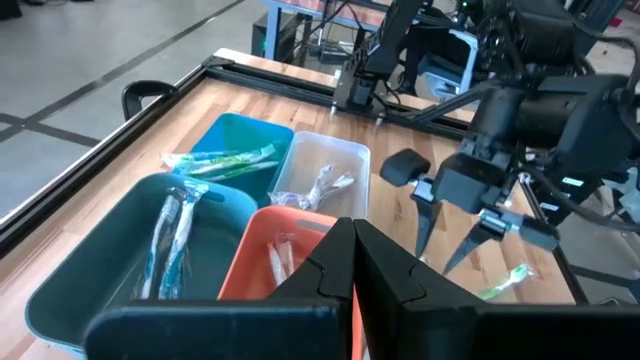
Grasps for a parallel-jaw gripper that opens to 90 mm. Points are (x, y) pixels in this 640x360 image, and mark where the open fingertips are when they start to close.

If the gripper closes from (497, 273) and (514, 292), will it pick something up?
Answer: No

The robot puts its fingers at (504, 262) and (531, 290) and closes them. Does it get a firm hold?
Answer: Yes

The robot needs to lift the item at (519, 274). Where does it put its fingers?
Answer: [[506, 266], [528, 286]]

